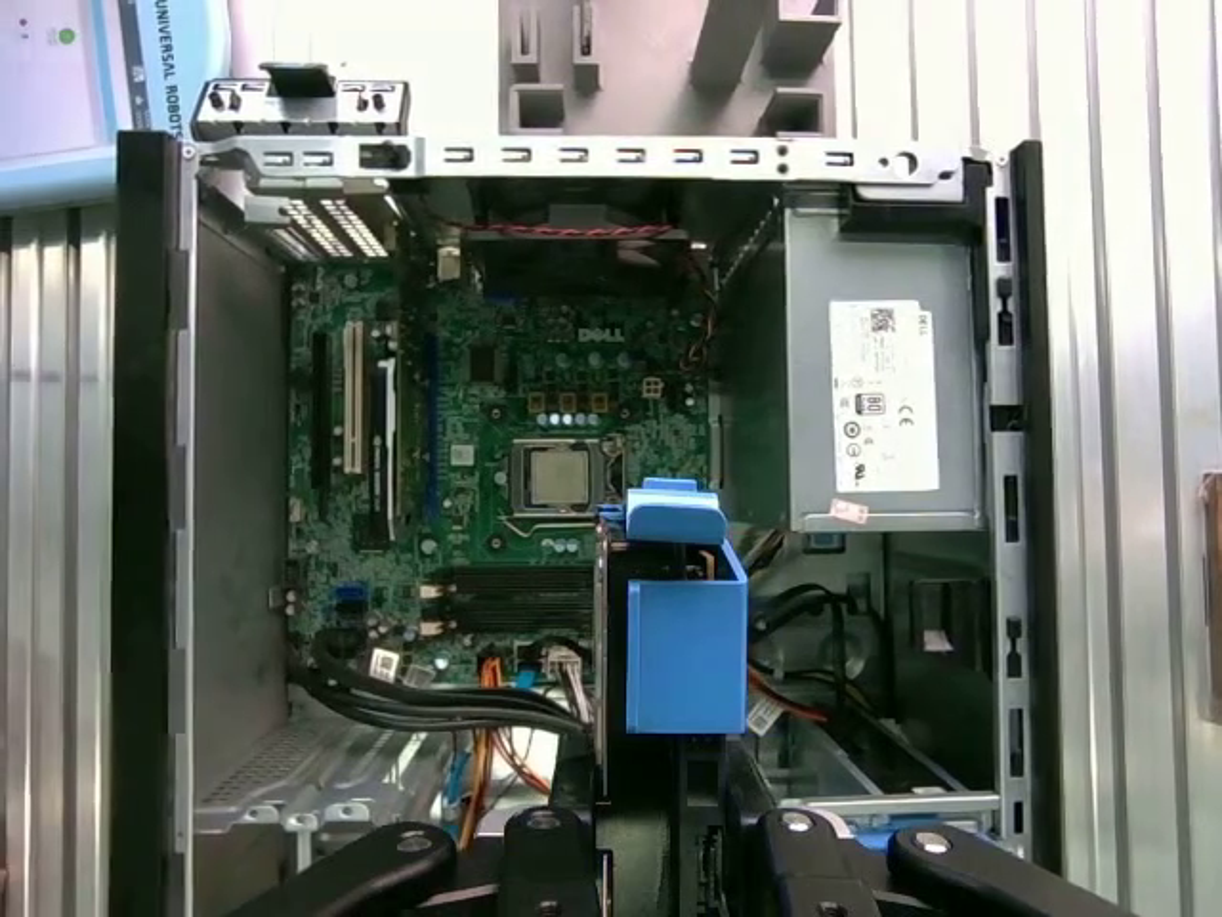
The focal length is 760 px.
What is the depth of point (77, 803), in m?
0.439
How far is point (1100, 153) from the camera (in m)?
0.479
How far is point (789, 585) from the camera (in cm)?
45.1
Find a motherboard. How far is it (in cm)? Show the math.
Location: (468, 425)
Endpoints: (291, 470), (707, 478)
Size in pixels = √((707 − 291)² + (478 − 470)²) = 416 px
True size ≈ 24.0 cm
Depth = focal length × true size ÷ size in pixels = 760 × 24.0 ÷ 416 = 43.8 cm
